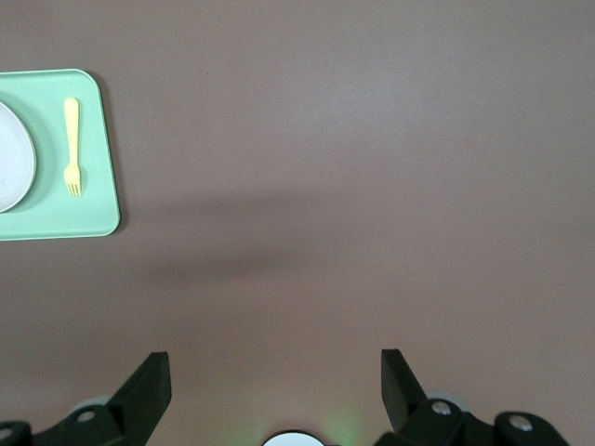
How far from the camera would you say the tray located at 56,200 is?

around 60 cm

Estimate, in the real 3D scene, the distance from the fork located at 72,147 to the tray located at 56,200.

around 10 cm

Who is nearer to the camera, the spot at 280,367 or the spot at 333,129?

the spot at 333,129

